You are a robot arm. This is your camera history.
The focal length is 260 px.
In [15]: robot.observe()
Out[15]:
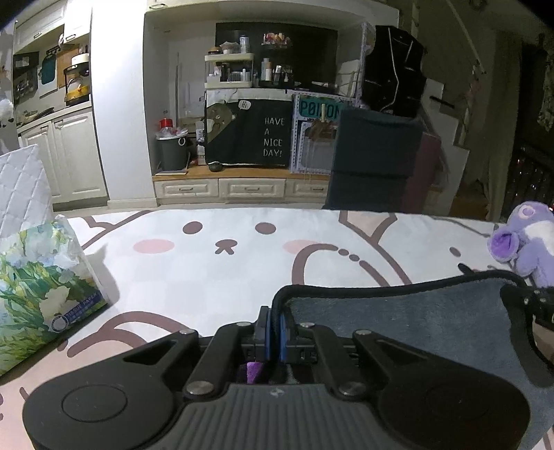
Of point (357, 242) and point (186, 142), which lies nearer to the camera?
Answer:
Point (357, 242)
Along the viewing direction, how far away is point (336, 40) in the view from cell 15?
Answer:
5.0 feet
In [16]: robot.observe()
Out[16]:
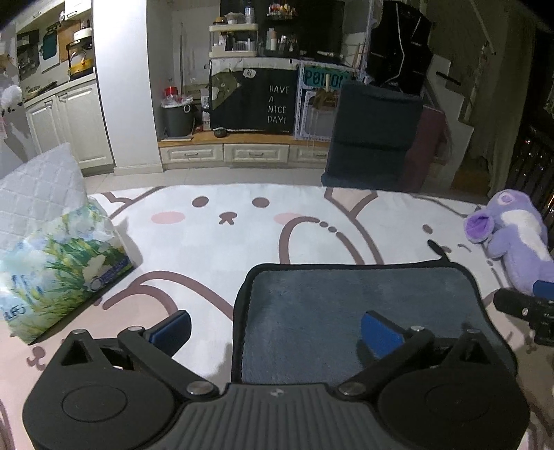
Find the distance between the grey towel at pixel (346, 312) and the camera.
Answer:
0.8 feet
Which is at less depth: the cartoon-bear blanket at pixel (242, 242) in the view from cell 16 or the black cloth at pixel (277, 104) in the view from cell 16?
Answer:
The cartoon-bear blanket
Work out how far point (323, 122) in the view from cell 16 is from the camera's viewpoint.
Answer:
5.5 feet
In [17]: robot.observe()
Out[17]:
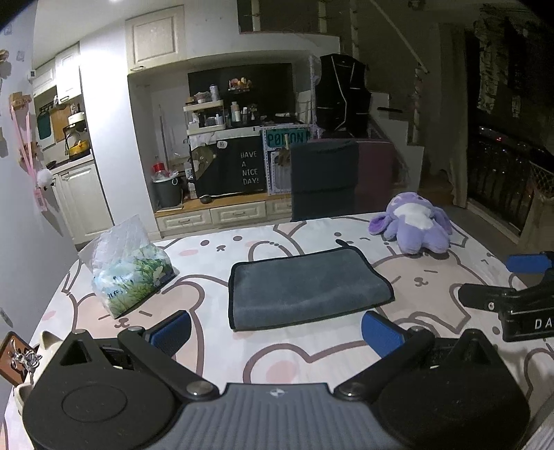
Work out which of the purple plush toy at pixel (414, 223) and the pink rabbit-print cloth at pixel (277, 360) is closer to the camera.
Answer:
The pink rabbit-print cloth
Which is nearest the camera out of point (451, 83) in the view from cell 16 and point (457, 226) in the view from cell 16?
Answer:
Point (457, 226) in the view from cell 16
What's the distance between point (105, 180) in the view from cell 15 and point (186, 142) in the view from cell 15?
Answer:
2.4 feet
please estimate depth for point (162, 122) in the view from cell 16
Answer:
5.5 feet
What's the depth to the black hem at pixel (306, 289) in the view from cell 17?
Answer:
1.6 feet
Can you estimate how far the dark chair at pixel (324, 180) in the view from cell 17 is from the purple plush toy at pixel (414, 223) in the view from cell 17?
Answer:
2.7 feet
